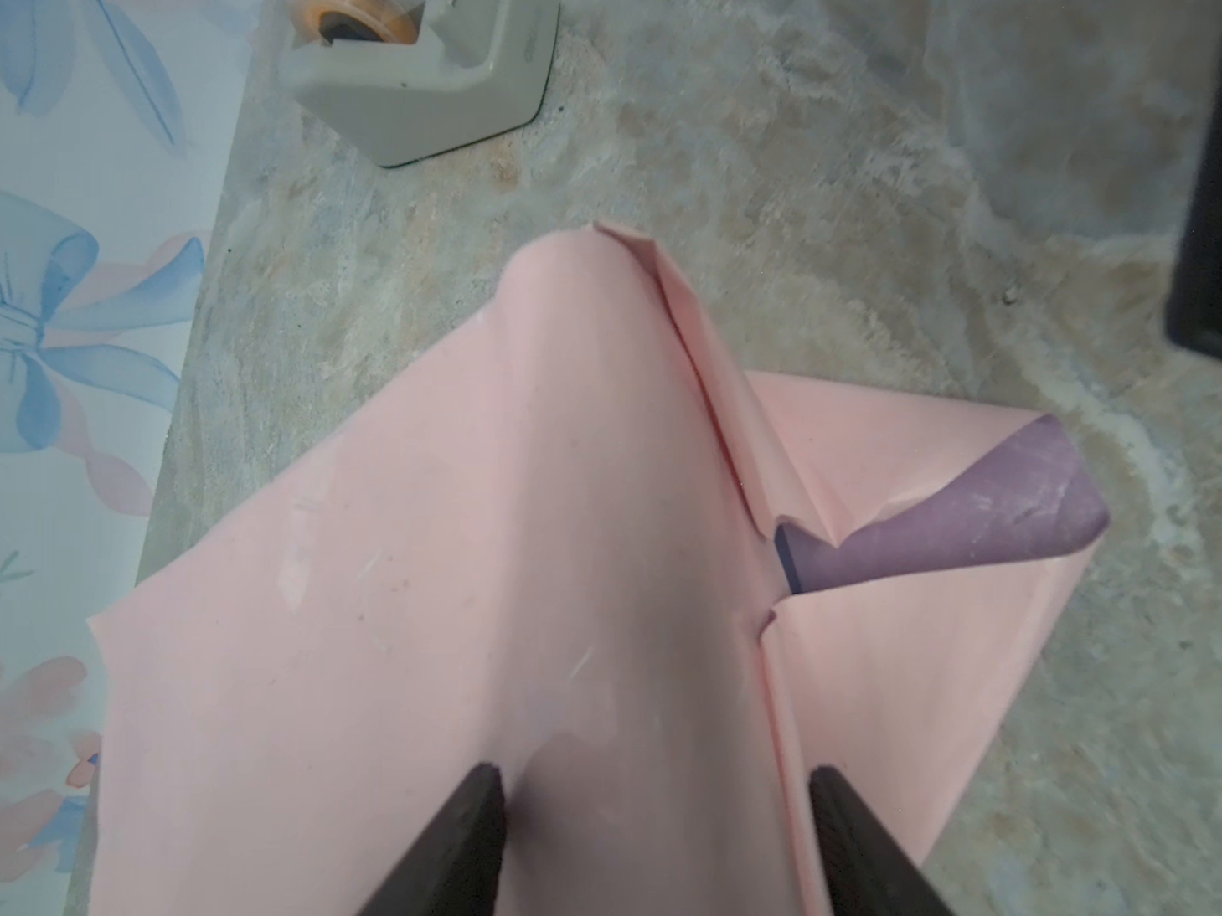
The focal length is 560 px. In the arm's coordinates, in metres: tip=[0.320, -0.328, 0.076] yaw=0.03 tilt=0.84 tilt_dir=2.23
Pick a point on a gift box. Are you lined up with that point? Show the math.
Gift box: at (786, 558)
Where the gripper would land if it went straight down: (790, 719)
Gap right in the picture ≈ 0.006 m
Gap up in the picture ≈ 0.039 m
Picture right, in the arm's axes = (cos(yaw), sin(yaw)) = (cos(0.03), sin(0.03)) = (1.000, 0.030)
Picture up, in the arm's axes = (-sin(yaw), cos(yaw)) = (-0.030, 1.000)
Move = gap right × picture right + gap up × picture up = 0.006 × (1.000, 0.030) + 0.039 × (-0.030, 1.000) = (0.005, 0.039) m
Target = tip + move = (0.320, -0.328) + (0.005, 0.039) = (0.325, -0.289) m
Length of the move = √(0.005² + 0.039²) = 0.039 m
Lined up (within 0.02 m)? 0.039 ≥ 0.02, so no
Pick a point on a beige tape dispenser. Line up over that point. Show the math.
Beige tape dispenser: at (409, 69)
Where the gripper would land if it went straight down: (790, 719)
Gap right in the picture ≈ -0.130 m
Gap up in the picture ≈ 0.218 m
Picture right, in the arm's axes = (cos(yaw), sin(yaw)) = (cos(0.03), sin(0.03)) = (1.000, 0.030)
Picture up, in the arm's axes = (-sin(yaw), cos(yaw)) = (-0.030, 1.000)
Move = gap right × picture right + gap up × picture up = -0.130 × (1.000, 0.030) + 0.218 × (-0.030, 1.000) = (-0.137, 0.214) m
Target = tip + move = (0.320, -0.328) + (-0.137, 0.214) = (0.183, -0.114) m
Length of the move = √((-0.137)² + 0.214²) = 0.254 m
Lined up before the move (within 0.02 m)? 0.254 ≥ 0.02, so no
